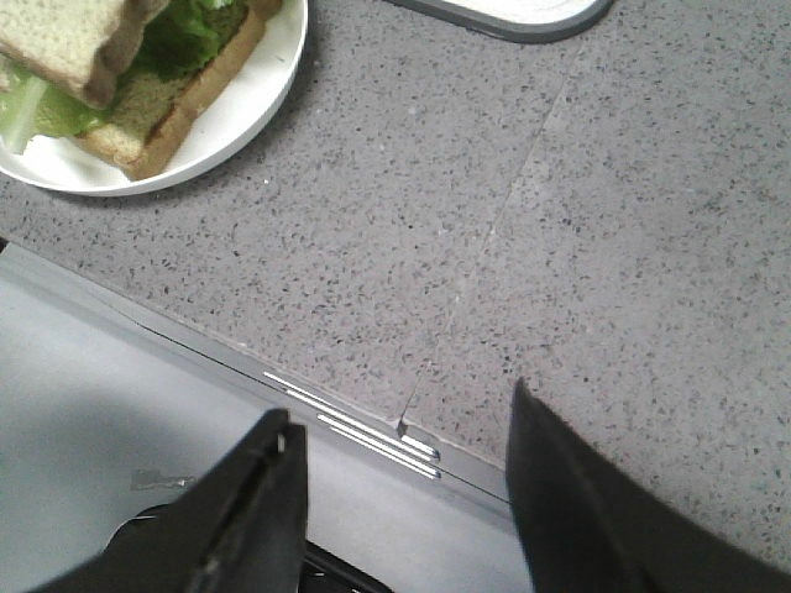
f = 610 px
Would moving the gripper 0.31 m in its pointing direction leave it still before the bread located at 83,61?

no

side-to-side offset of the bread located at 83,61 from fingertips
Round it. Reply in plain English.

In the left-right direction, the bread located at 83,61 is displaced from the claw by 0.12 m to the left.

